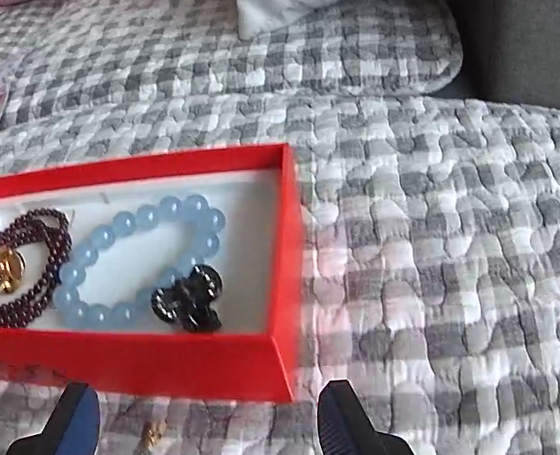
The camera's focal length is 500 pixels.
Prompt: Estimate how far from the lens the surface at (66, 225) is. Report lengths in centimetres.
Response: I'd say 22.1 cm.

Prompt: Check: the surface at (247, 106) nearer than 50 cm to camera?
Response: Yes

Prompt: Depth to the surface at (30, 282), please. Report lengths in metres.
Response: Approximately 0.210 m.

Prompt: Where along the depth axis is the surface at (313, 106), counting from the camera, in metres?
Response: 0.327 m, roughly.

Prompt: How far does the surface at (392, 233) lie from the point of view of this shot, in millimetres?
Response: Maybe 243 mm.

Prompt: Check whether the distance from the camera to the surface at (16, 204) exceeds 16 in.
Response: No

